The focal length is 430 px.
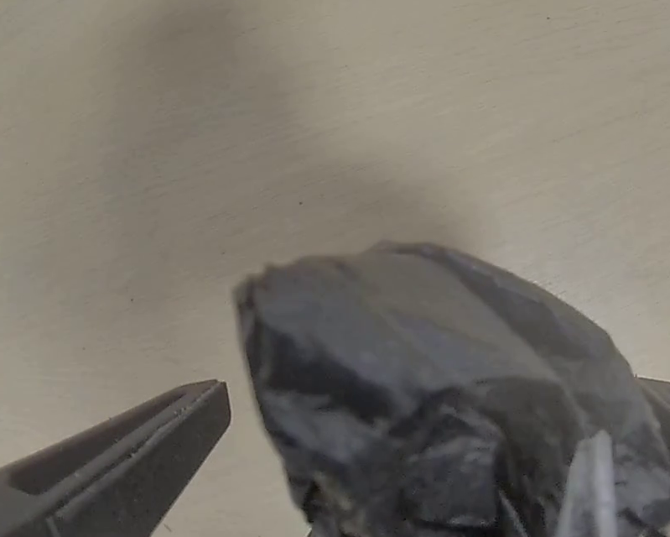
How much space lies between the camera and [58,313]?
22.0cm

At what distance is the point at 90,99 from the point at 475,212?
204 mm

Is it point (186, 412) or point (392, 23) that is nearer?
point (186, 412)

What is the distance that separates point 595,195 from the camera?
17.2 cm

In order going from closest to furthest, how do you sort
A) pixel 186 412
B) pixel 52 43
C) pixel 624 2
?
pixel 186 412, pixel 624 2, pixel 52 43

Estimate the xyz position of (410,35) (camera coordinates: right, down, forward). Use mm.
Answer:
(33, -107, 180)

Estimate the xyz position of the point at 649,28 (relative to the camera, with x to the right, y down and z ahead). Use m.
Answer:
(0.156, -0.115, 0.159)

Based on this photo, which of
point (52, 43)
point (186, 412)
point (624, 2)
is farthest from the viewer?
point (52, 43)

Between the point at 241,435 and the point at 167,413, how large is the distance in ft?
0.428

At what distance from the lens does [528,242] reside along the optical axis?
17.9 cm

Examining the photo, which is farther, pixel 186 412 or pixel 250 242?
pixel 250 242

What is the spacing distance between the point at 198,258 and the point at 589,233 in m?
0.179

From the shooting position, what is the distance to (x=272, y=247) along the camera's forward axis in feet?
0.647

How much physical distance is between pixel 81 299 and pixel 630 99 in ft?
0.955

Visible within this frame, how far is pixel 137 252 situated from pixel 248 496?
0.127 metres

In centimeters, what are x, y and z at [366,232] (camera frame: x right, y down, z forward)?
(1.3, -1.6, 19.0)

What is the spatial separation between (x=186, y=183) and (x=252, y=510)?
0.160 m

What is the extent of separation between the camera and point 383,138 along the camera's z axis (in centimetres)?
18.5

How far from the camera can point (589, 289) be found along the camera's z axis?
0.176 meters

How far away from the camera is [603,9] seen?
0.162m

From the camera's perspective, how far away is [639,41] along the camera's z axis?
0.526 ft

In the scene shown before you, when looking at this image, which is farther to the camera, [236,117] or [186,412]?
[236,117]

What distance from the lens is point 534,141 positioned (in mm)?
174
